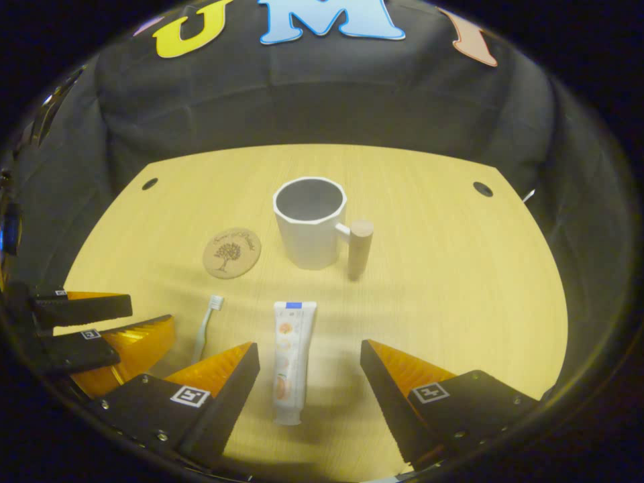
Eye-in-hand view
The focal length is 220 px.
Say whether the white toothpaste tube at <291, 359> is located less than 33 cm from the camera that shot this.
yes
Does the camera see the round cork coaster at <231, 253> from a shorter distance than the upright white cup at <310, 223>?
no
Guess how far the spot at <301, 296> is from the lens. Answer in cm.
about 24.6 cm
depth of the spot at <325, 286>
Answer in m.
about 0.254 m
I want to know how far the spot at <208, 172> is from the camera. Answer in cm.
about 42.2 cm
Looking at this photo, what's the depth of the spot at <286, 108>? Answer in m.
about 0.420 m
